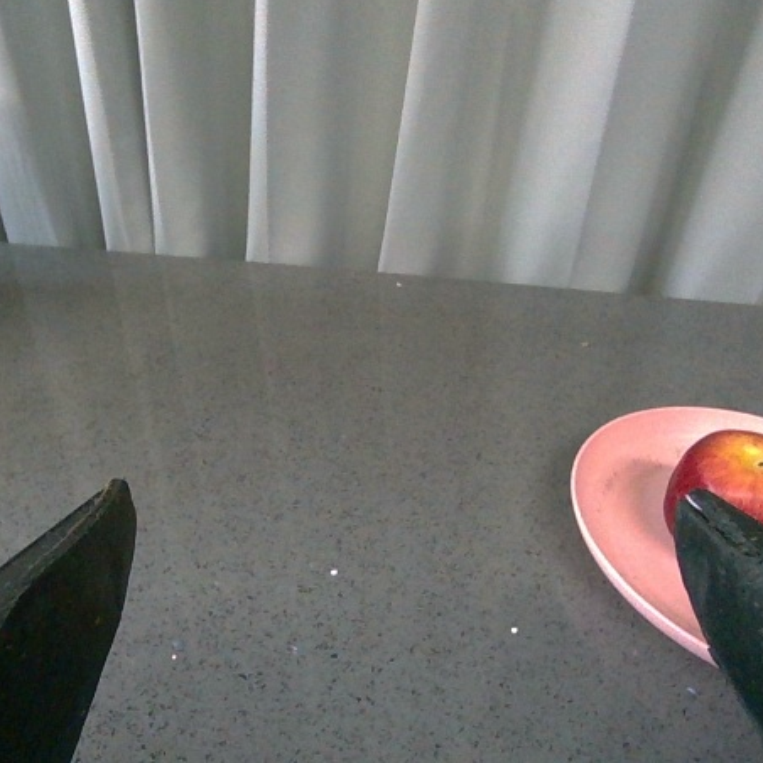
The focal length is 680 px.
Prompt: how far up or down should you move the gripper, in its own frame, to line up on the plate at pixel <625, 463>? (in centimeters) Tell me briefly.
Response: Go 22.3 cm down.

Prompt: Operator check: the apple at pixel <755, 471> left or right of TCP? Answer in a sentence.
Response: To center on the apple at pixel <755, 471>, the arm must translate right.

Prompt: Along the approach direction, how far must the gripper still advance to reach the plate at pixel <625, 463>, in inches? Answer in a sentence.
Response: Projected onto the approach axis, the distance from the fingertips to the plate at pixel <625, 463> comes to 11.6 in.

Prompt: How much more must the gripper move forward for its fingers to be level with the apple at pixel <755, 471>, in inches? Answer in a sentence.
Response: In the gripper's forward direction, the gap from the tips to the apple at pixel <755, 471> measures 8.3 in.

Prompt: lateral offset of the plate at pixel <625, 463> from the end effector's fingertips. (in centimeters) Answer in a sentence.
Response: The left/right displacement of the plate at pixel <625, 463> relative to the tool tip is 19.4 cm to the right.

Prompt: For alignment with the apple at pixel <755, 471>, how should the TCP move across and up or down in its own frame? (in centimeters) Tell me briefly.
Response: Go 22.1 cm to the right and 16.3 cm down.

